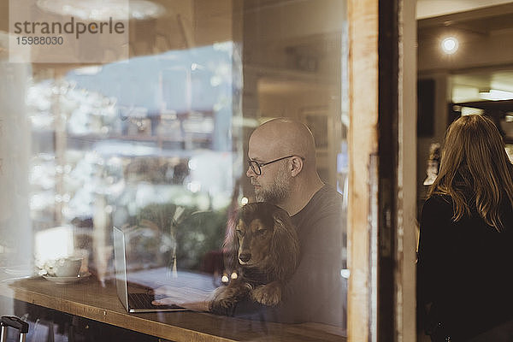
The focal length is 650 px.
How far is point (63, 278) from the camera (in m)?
1.572
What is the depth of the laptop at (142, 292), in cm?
148.7
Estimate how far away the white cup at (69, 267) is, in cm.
160.6
